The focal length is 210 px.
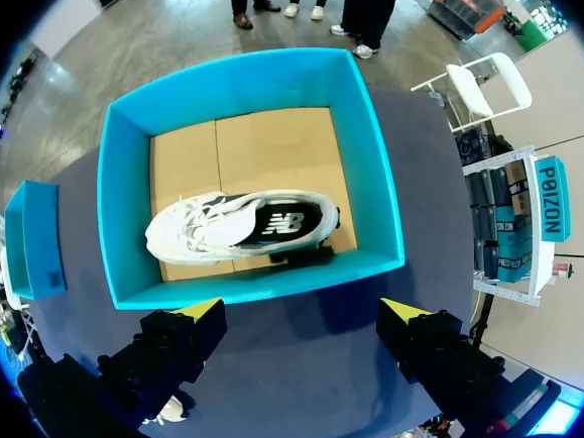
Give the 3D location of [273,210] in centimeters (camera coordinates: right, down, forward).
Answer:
(-2.5, -1.2, 29.7)

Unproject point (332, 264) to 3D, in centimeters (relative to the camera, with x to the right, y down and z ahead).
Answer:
(5.3, 6.0, 27.0)

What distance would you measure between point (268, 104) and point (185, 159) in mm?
177

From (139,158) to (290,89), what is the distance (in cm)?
28.9

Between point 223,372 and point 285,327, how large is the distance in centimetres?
17.3

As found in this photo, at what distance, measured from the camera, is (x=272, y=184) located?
1.140ft

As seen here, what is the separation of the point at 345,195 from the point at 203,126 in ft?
0.94

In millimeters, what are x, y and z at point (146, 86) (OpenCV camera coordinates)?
(-209, -190, 205)

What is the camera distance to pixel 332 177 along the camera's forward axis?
13.91 inches

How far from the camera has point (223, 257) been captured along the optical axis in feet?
0.82

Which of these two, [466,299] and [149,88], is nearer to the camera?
[149,88]

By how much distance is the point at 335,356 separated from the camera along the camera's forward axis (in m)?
0.34

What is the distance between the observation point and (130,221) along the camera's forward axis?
0.26 meters

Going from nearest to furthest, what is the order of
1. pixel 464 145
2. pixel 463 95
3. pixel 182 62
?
pixel 463 95 → pixel 464 145 → pixel 182 62

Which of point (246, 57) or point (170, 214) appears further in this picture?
point (170, 214)

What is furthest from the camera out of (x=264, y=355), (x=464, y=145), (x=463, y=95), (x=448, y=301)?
(x=464, y=145)

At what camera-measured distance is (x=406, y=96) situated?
37.7 centimetres

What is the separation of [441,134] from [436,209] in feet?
0.61

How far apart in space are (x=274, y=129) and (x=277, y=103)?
4.9 cm

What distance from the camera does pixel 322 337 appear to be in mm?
341

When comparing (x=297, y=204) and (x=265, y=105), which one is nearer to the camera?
(x=297, y=204)

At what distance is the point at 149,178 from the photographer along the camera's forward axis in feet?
1.09

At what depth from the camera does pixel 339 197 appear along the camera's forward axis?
35.3cm
